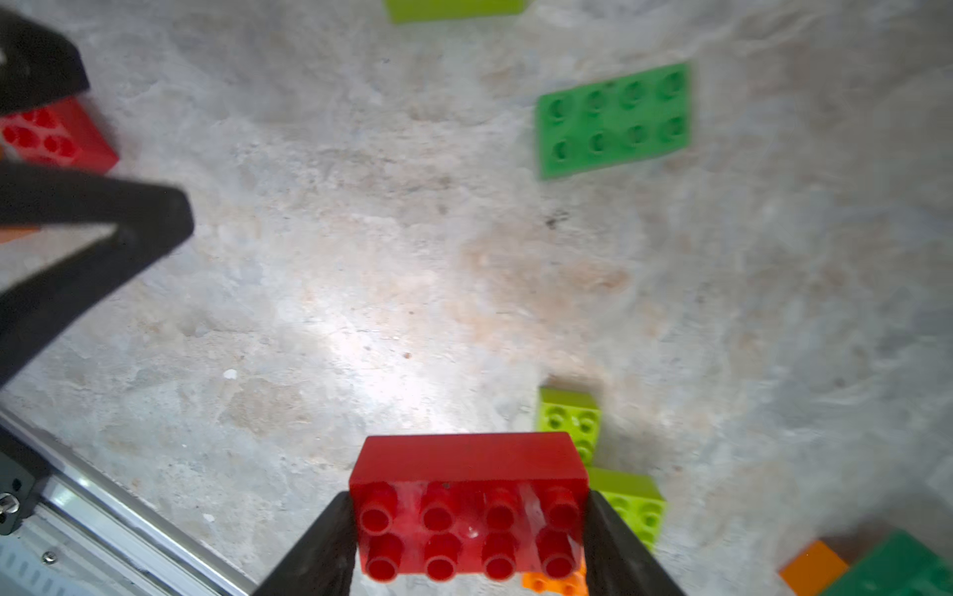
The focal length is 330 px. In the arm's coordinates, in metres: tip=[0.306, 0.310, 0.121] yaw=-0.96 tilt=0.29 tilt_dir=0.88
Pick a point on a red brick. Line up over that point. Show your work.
Red brick: pixel (467, 464)
Where the gripper would land: (465, 505)
Gap right in the image ≈ 0.000 m
Gap up in the image ≈ 0.014 m
Image right, in the arm's axes = (cos(yaw), sin(yaw)) = (cos(-0.96), sin(-0.96)) = (0.574, -0.819)
Image up, in the arm's axes = (-sin(yaw), cos(yaw)) = (0.819, 0.574)
Move = gap right × image right + gap up × image up = 0.000 × (0.574, -0.819) + 0.014 × (0.819, 0.574) = (0.011, 0.008) m
Target = tip + move = (0.306, 0.310) + (0.011, 0.008) = (0.317, 0.318) m
Length of the move = √(0.011² + 0.008²) = 0.014 m
Lined up to begin with (within 0.02 m)? 0.014 < 0.02, so yes
